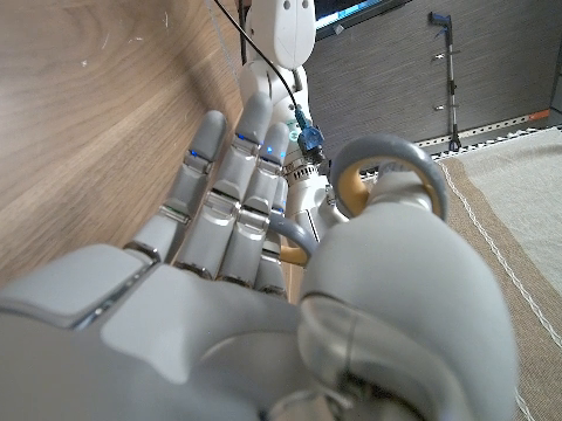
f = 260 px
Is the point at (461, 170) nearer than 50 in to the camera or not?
yes
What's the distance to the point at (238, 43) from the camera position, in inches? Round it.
25 in
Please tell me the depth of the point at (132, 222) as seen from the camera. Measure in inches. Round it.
8 in
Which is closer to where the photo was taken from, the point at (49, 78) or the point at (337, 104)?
the point at (49, 78)
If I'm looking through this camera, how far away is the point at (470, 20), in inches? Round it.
62 in
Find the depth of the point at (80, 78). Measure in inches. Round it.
8 in
